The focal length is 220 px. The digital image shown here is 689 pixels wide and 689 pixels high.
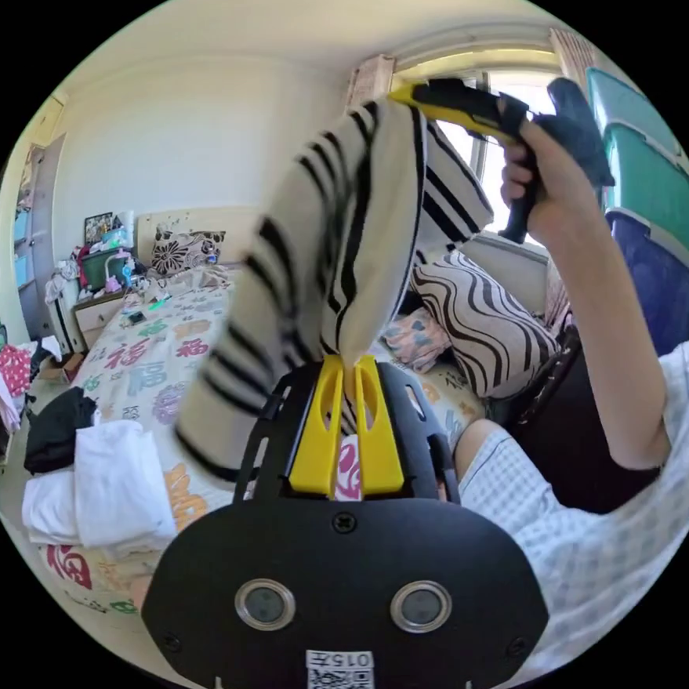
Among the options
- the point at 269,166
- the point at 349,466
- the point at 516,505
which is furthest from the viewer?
the point at 269,166

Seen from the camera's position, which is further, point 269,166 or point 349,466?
point 269,166

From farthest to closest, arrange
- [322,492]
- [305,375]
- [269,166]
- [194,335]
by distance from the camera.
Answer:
1. [269,166]
2. [194,335]
3. [305,375]
4. [322,492]

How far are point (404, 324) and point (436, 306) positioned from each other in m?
0.16

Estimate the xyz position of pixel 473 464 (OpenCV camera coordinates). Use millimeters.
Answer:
(291, 269, 400)

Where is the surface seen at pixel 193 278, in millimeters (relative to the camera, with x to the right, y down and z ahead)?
(-1115, -489, 1361)

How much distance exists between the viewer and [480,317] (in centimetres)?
69.5

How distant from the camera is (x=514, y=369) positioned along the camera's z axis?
56.2 cm

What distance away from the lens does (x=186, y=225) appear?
1550 millimetres

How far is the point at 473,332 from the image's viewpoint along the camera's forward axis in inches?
27.18

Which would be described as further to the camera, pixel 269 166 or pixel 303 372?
pixel 269 166

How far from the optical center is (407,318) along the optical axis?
966mm

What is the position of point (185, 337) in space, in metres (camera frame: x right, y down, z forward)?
(-0.685, -0.034, 0.804)

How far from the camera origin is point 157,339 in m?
0.75

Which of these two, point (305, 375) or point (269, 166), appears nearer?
point (305, 375)

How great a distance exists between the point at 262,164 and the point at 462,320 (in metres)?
2.33

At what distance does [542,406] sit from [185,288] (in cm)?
201.2

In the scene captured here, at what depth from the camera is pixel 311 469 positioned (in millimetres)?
63

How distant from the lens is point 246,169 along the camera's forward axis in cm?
163.6

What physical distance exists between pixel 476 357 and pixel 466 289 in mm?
309

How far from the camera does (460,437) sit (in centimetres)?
53.8

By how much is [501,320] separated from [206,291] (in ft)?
5.54

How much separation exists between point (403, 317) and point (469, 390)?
0.45 metres
